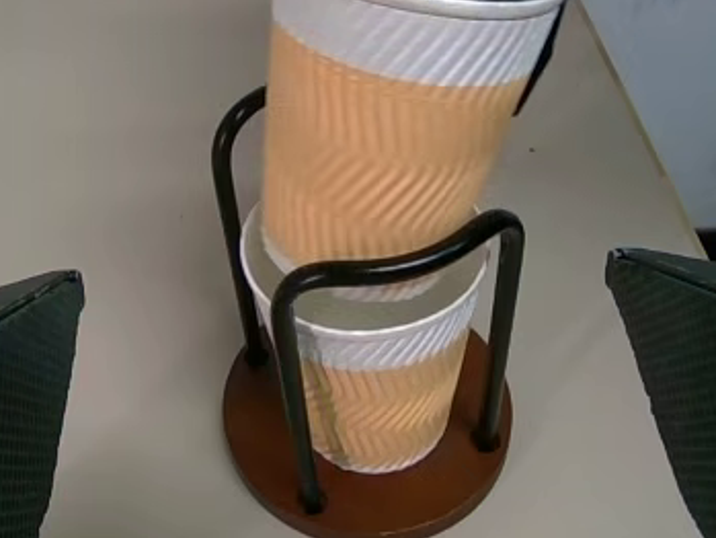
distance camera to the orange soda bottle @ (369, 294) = Not in the image
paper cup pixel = (413, 103)
